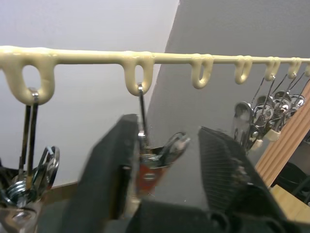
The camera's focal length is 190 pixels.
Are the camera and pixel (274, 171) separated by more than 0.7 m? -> nope
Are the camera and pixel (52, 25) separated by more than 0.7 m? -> nope
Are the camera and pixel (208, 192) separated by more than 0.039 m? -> yep
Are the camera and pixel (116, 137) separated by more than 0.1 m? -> nope
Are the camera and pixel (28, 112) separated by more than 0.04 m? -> yep
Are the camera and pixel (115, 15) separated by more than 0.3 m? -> yep
